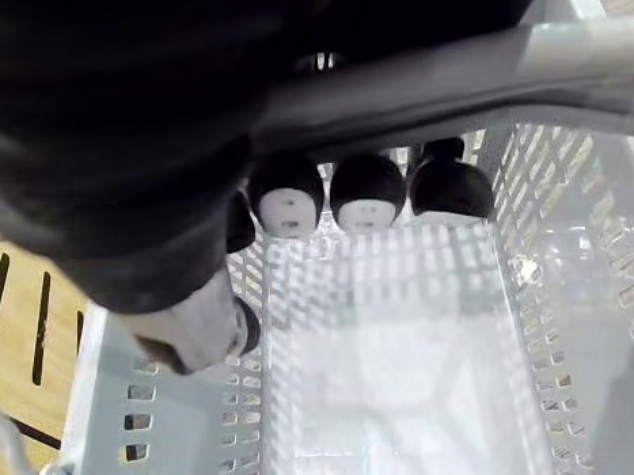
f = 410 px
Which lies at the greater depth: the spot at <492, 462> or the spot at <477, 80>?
spot at <492, 462>
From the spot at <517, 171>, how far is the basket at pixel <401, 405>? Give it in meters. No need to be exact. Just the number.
0.19
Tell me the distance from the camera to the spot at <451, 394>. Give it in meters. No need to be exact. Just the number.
0.32
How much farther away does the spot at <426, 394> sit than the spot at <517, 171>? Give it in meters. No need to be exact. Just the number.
0.04
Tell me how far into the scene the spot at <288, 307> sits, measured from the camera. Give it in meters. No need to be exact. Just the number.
0.37
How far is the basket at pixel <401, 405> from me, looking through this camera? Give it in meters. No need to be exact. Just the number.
0.33
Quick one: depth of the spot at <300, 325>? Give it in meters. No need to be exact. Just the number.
0.36
